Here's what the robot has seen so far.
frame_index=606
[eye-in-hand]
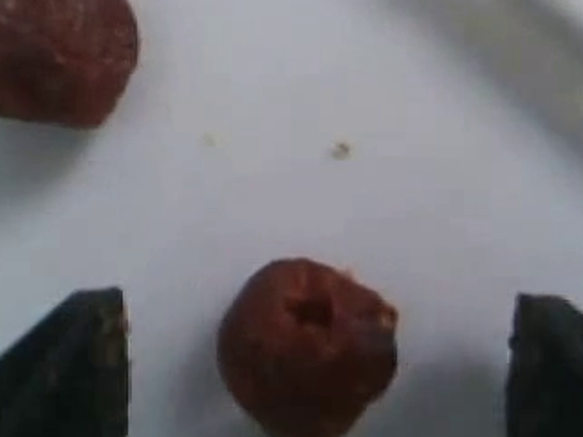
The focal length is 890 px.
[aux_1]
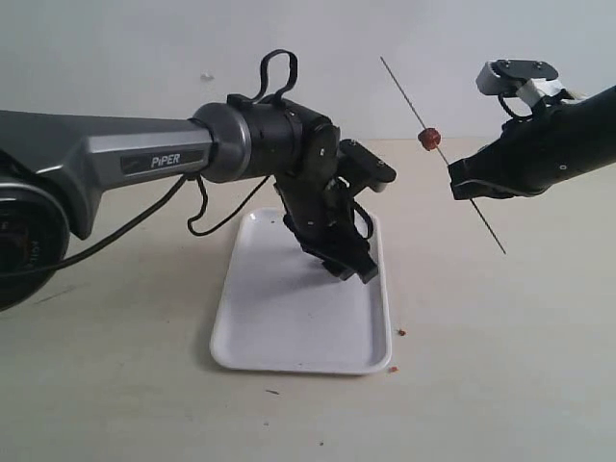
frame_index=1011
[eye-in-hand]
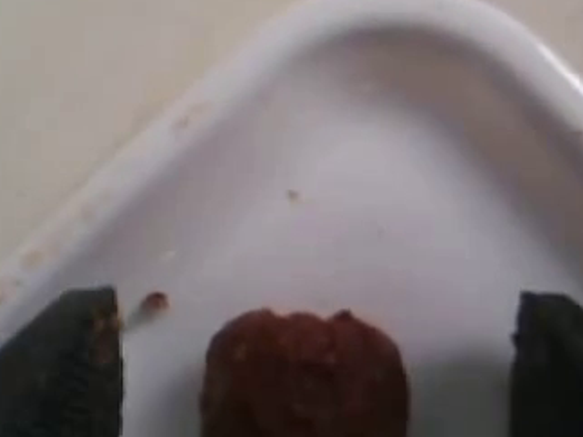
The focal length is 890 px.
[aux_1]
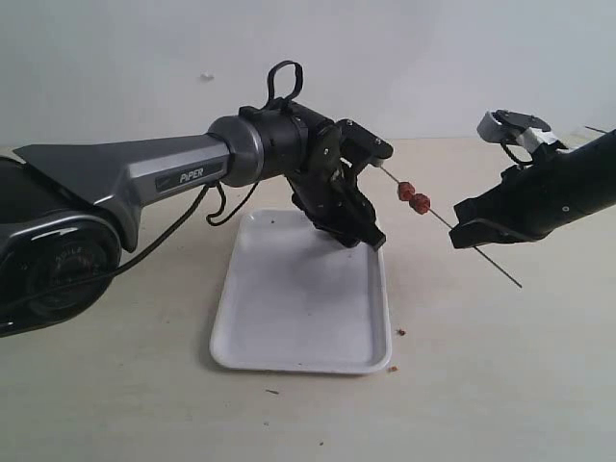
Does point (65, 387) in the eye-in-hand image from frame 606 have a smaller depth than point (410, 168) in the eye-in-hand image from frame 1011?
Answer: Yep
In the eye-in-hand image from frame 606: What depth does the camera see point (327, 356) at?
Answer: 117 millimetres
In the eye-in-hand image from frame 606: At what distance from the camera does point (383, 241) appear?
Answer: 135 millimetres
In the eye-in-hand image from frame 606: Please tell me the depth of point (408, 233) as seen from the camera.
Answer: 135 millimetres
